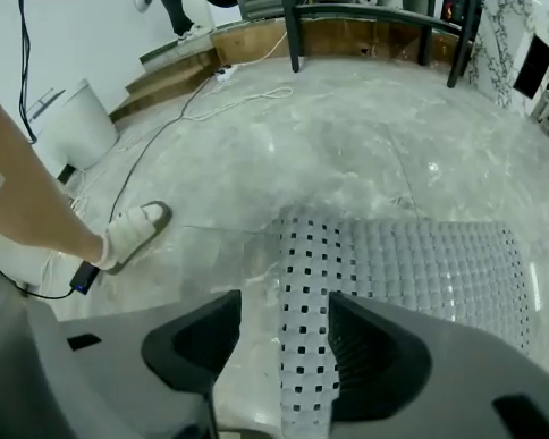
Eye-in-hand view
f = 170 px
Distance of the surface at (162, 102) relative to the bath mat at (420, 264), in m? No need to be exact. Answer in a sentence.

The vector from the bath mat at (420, 264) to the surface at (162, 102) has a length of 1.57 metres.

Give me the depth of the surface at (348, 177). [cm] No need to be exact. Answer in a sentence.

The z-distance from the camera to the surface at (348, 177) is 38 centimetres.

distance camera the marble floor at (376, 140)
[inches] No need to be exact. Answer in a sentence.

The range from the camera to the marble floor at (376, 140) is 17 inches.

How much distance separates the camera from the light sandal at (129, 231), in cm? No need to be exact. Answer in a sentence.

The z-distance from the camera to the light sandal at (129, 231) is 35 centimetres.

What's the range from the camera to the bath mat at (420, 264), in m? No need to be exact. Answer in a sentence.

The bath mat at (420, 264) appears at a camera distance of 0.26 metres.

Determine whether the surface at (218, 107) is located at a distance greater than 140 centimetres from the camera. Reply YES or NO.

NO

